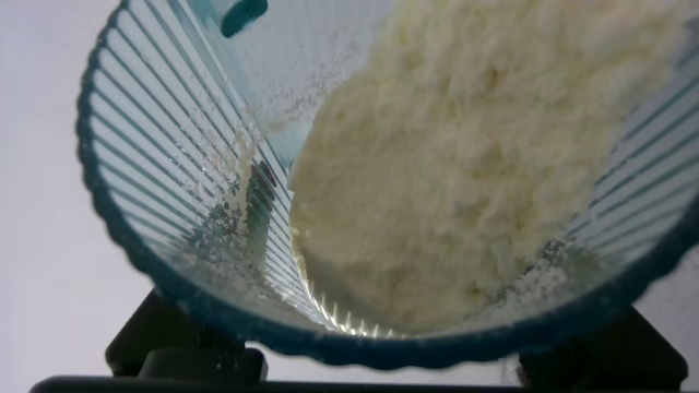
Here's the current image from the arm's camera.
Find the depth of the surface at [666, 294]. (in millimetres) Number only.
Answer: 293
